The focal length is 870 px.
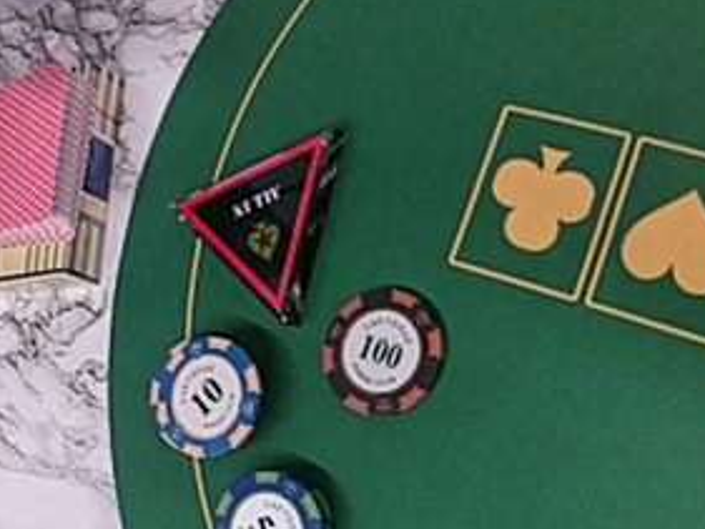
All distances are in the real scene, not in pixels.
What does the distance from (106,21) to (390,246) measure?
0.185 metres

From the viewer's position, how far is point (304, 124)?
30.7cm

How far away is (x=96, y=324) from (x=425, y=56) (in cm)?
16.0

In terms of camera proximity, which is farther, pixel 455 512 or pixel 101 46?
pixel 101 46

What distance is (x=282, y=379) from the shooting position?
28.4cm

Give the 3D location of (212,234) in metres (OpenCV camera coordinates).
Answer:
(-0.049, -0.011, 0.298)

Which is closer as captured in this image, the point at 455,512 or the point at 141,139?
the point at 455,512

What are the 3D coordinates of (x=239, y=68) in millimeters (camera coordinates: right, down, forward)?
(-44, -75, 327)

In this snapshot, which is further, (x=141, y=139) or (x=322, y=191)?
(x=141, y=139)

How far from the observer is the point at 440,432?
0.257 meters

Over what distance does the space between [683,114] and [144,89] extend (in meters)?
0.213

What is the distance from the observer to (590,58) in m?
0.268

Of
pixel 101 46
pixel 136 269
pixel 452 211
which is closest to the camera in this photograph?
pixel 452 211

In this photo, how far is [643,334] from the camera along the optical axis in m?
0.239

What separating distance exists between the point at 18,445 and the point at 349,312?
157 mm

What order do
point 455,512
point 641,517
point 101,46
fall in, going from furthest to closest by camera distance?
point 101,46, point 455,512, point 641,517

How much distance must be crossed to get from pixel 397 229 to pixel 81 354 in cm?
13.7

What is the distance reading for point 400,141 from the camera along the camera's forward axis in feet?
0.947

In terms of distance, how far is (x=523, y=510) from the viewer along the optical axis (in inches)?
9.46

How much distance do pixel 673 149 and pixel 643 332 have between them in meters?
0.057

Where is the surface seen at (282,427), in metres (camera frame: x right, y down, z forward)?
(-0.023, 0.053, 0.280)

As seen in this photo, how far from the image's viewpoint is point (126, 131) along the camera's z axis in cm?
34.6

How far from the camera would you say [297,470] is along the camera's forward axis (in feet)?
0.898
